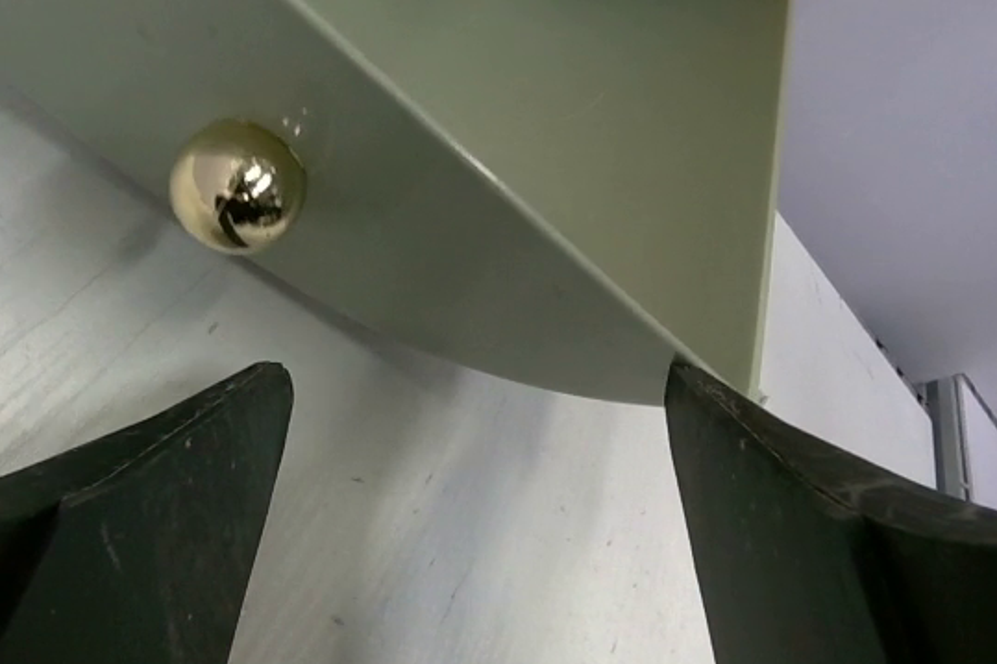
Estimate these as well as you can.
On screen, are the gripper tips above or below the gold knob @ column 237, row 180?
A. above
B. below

B. below

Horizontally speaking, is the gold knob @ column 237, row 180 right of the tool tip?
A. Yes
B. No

B. No

